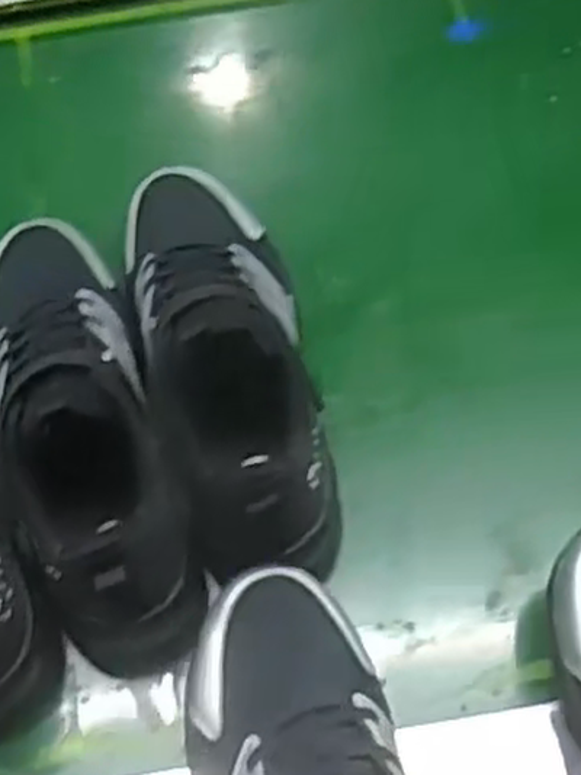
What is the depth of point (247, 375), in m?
0.545
